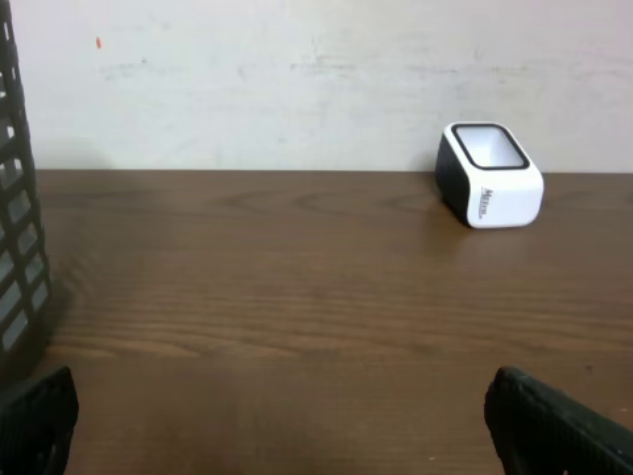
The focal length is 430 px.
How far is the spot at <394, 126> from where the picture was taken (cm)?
60.2
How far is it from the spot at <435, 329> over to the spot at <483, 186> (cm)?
19.0
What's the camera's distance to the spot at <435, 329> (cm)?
35.9
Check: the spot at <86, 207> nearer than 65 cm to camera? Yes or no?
yes
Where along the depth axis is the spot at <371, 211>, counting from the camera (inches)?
20.7
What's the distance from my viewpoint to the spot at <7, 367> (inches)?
9.7
